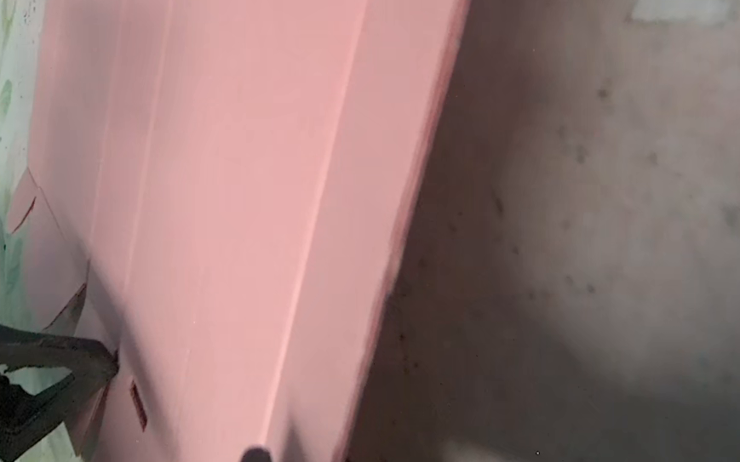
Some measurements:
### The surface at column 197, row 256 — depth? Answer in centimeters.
14 centimeters

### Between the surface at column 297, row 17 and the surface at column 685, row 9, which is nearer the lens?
the surface at column 685, row 9

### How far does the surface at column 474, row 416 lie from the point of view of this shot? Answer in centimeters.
10 centimeters

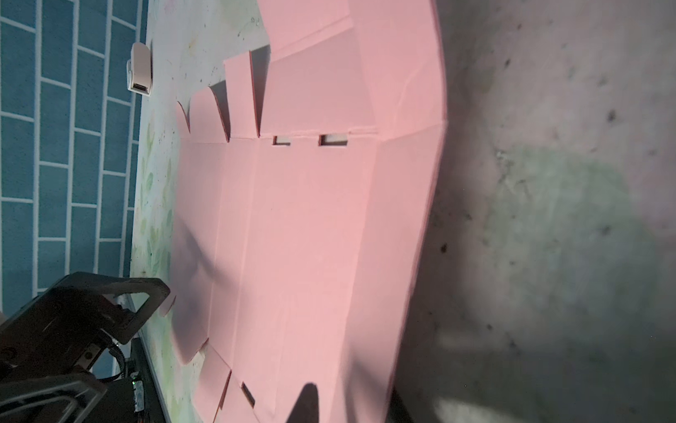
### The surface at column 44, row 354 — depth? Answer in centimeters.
19 centimeters

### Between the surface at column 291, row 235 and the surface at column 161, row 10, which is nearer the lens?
the surface at column 291, row 235

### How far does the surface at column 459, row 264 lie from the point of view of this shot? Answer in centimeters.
8 centimeters

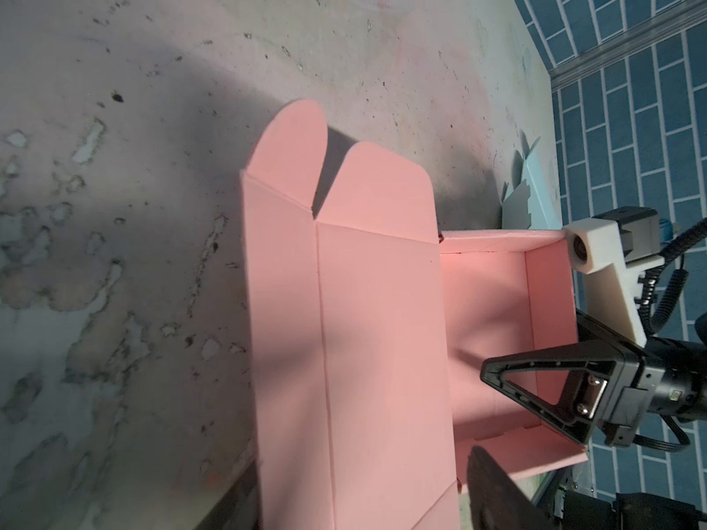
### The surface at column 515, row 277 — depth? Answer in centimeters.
25 centimeters

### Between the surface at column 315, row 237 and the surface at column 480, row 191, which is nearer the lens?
the surface at column 315, row 237

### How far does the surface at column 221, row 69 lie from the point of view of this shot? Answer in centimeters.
15 centimeters

